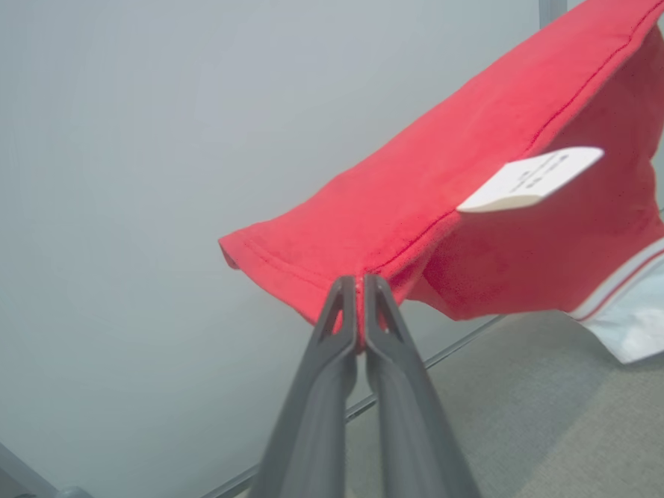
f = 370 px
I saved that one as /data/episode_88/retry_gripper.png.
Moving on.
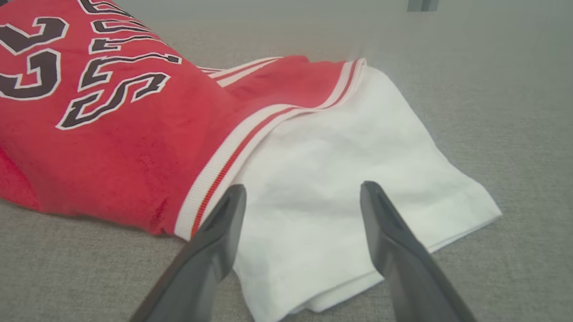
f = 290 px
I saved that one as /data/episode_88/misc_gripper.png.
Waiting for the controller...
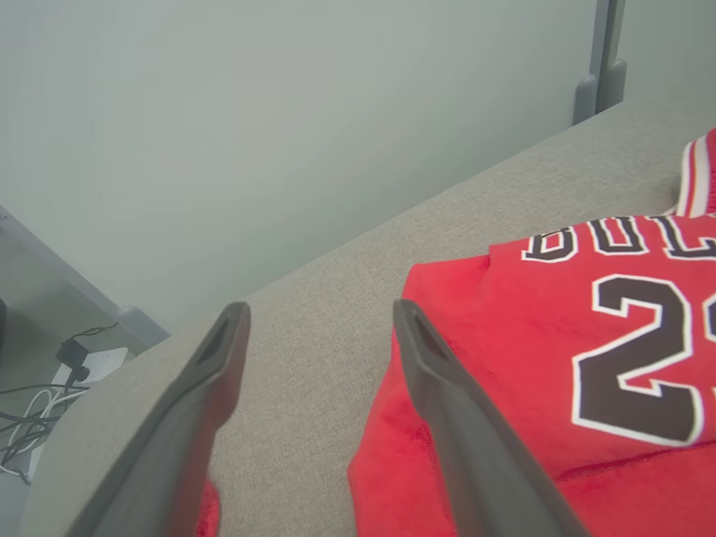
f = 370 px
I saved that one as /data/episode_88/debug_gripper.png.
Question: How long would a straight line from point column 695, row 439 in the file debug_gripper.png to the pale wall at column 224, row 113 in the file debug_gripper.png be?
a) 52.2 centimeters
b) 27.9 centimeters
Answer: a) 52.2 centimeters

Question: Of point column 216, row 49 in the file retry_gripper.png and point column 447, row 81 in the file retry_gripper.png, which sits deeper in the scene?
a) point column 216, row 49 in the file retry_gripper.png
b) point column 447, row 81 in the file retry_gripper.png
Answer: b) point column 447, row 81 in the file retry_gripper.png

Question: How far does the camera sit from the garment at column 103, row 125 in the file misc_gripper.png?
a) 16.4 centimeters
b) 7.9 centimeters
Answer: a) 16.4 centimeters

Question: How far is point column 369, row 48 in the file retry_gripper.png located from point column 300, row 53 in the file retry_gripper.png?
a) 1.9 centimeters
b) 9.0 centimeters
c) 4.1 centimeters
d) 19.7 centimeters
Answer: b) 9.0 centimeters

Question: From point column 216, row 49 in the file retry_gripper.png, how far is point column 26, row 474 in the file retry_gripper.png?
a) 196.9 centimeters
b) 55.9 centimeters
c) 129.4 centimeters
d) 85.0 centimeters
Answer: b) 55.9 centimeters

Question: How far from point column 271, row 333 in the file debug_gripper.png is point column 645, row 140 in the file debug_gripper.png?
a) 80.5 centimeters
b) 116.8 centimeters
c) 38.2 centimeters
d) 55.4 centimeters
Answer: c) 38.2 centimeters

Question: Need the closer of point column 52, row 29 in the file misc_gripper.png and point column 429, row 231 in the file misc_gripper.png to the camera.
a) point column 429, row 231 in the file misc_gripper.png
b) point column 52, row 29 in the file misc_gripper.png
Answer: a) point column 429, row 231 in the file misc_gripper.png

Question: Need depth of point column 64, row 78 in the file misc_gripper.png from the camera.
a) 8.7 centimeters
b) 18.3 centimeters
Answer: b) 18.3 centimeters

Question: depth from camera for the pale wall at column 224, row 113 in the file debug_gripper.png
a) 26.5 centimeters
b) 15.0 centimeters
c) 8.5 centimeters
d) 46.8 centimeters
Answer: d) 46.8 centimeters

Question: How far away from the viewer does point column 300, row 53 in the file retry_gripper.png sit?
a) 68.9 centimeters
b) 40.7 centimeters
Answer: b) 40.7 centimeters

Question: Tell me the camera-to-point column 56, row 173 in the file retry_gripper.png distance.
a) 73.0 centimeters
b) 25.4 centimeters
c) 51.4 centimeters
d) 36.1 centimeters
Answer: d) 36.1 centimeters

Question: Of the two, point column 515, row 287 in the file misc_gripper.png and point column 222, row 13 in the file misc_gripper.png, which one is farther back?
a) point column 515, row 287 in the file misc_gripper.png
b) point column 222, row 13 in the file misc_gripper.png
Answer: b) point column 222, row 13 in the file misc_gripper.png

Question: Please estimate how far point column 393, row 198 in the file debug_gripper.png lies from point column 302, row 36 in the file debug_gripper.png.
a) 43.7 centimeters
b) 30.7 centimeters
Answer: b) 30.7 centimeters

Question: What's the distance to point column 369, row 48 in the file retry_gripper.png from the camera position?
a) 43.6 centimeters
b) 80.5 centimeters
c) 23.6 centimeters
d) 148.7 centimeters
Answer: a) 43.6 centimeters

